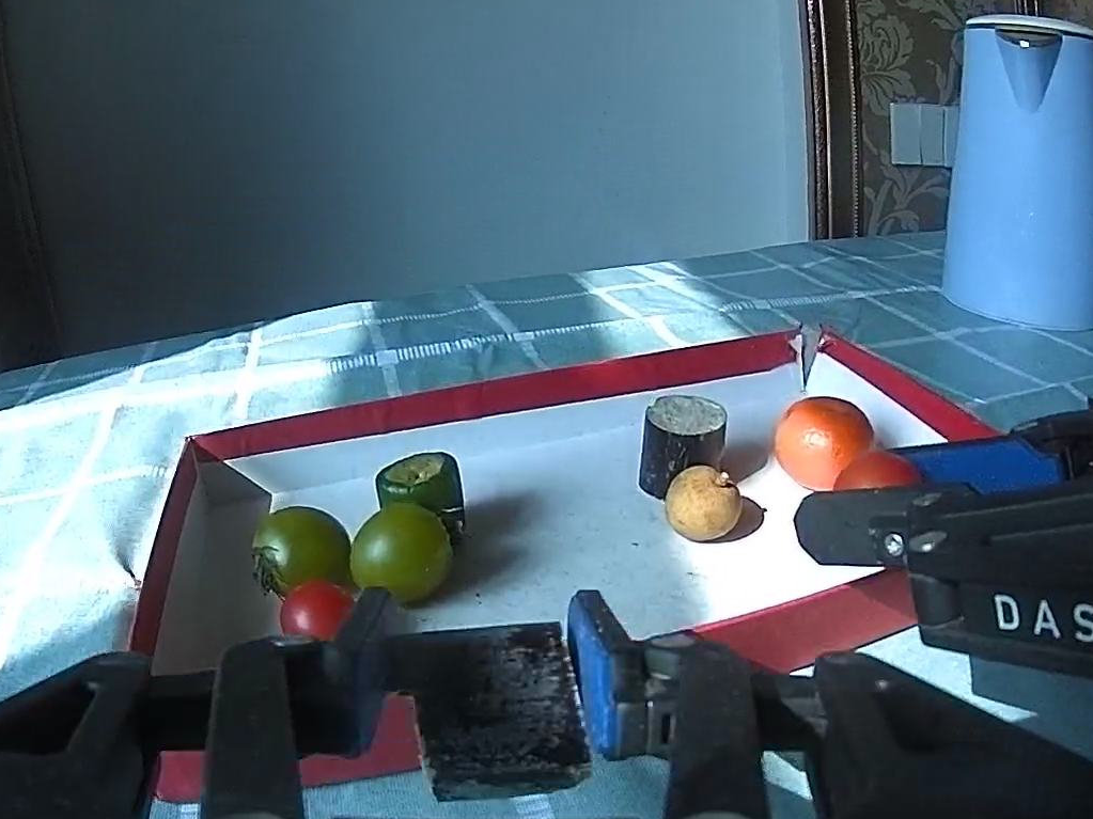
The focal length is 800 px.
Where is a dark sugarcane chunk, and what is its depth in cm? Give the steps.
Location: (682, 426)
Opposite edges: (643, 444), (722, 452)
Apparent size = sqrt((722 - 643)^2 + (452 - 444)^2) = 79 px
Physical size ≈ 3.2 cm
Distance = focal length * physical size / apparent size = 800 * 3.2 / 79 = 32.4 cm
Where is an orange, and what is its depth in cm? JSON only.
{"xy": [825, 431], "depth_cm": 30.1}
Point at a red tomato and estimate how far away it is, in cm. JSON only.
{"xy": [314, 610], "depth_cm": 23.8}
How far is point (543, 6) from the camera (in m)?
1.025
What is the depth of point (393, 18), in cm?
104.2
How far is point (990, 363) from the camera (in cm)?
42.5
